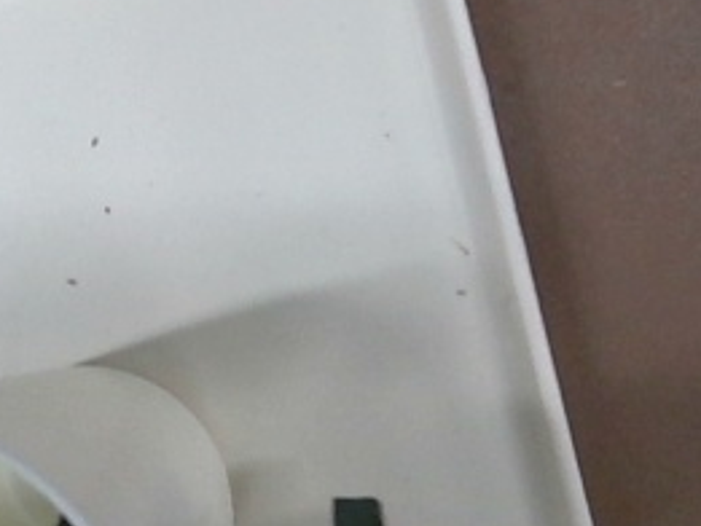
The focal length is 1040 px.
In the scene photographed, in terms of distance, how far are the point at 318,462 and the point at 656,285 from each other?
2.94 inches

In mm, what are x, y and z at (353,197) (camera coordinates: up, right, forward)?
(13, 0, 206)

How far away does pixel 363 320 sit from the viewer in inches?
8.19

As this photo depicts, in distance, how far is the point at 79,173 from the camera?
0.697ft

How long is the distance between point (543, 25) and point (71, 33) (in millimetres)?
96

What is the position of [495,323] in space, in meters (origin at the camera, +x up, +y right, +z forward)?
(-0.011, 0.028, 0.205)

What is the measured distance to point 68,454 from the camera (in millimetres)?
147

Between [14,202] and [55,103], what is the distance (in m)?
0.023

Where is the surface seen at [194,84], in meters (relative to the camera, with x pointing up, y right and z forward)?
(0.036, -0.032, 0.207)

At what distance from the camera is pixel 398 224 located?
205 mm

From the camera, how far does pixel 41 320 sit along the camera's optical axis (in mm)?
217

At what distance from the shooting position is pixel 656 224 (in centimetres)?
20.3

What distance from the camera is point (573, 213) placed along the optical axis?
0.204 metres

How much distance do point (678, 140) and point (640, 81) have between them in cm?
1.3

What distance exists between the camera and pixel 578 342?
20.7cm

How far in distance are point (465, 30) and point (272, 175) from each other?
47 mm

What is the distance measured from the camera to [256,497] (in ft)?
0.704

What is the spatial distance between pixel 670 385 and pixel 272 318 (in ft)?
0.256
